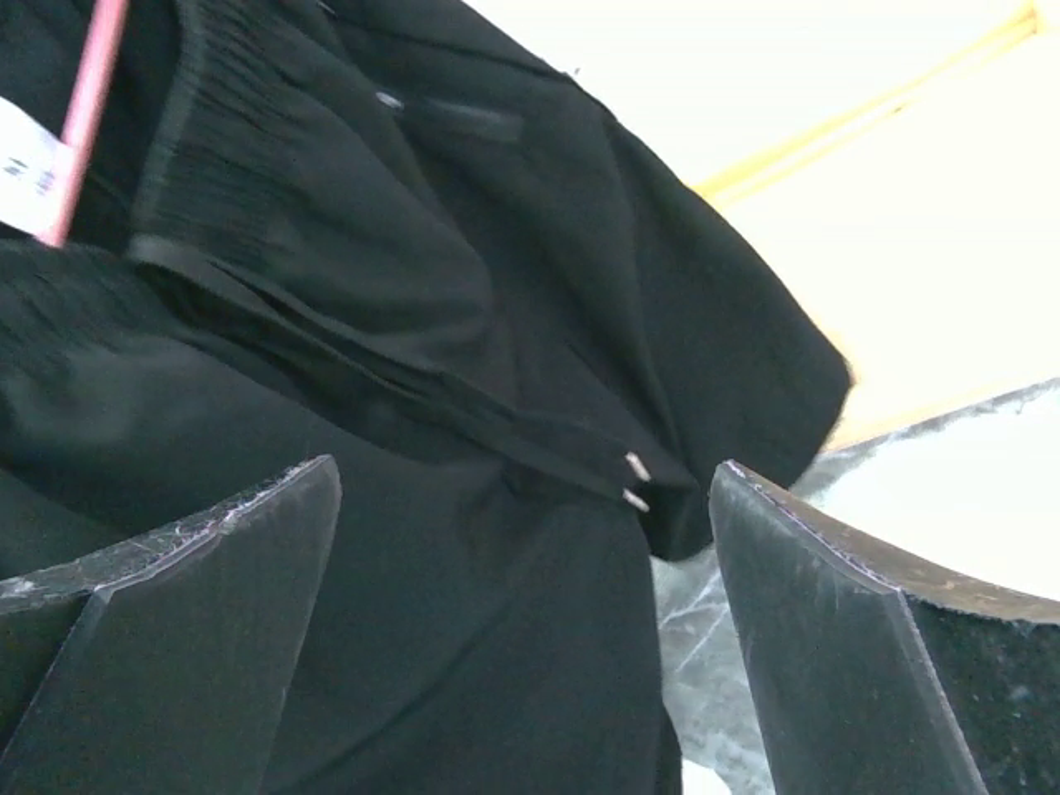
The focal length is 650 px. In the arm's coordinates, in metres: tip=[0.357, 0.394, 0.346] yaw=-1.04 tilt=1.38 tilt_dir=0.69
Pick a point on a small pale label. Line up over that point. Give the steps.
Small pale label: pixel (30, 153)
Spot straight below the gripper: (900, 611)
Error right in the image: about -0.120 m
Error up in the image: about 0.104 m
Image right, in the arm's axes = (cos(yaw), sin(yaw)) = (cos(-1.04), sin(-1.04)) = (0.506, -0.862)
Image up, in the arm's axes = (-sin(yaw), cos(yaw)) = (0.862, 0.506)
Move = error right * image right + error up * image up = -0.120 * (0.506, -0.862) + 0.104 * (0.862, 0.506) = (0.029, 0.156) m
New position = tip + move = (0.357, 0.394) + (0.029, 0.156) = (0.386, 0.550) m
Distance to move = sqrt(0.029^2 + 0.156^2) = 0.159 m
Lined up already (within 0.02 m)? 0.159 >= 0.02, so no
